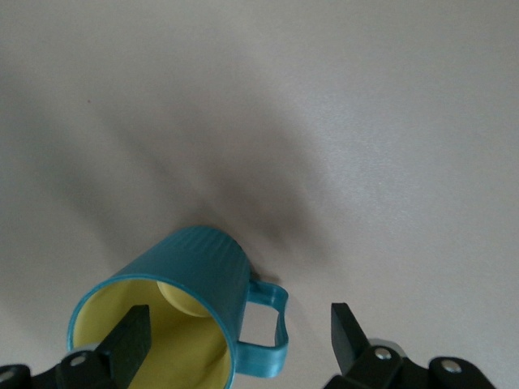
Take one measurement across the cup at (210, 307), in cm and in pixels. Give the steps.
Real size ≈ 12.7 cm
Opposite edges: (75, 307), (285, 307)
Size in the image = 285 − 75 = 210 px
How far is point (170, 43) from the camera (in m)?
0.21
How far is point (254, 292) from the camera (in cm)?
23.0
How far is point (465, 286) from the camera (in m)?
0.22
